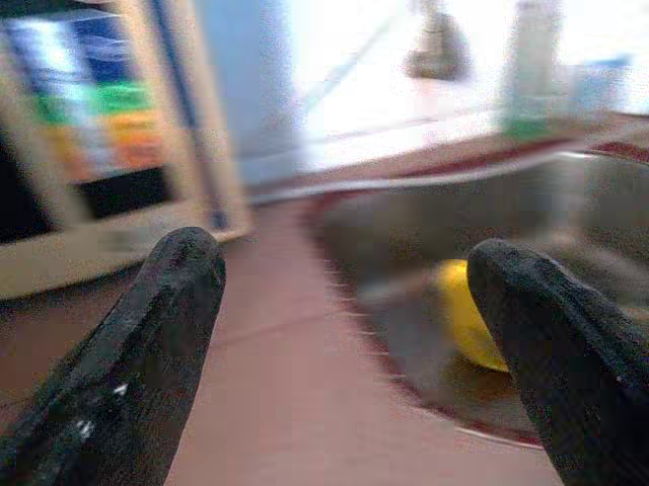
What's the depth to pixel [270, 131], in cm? It's about 49.0 centimetres away.
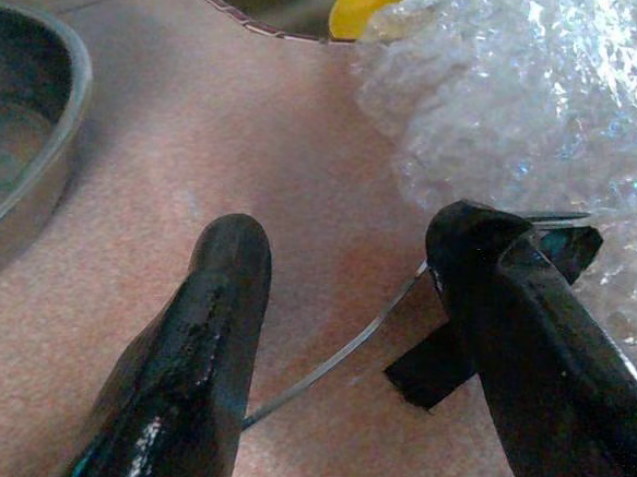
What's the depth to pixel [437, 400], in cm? It's about 10.3 centimetres away.
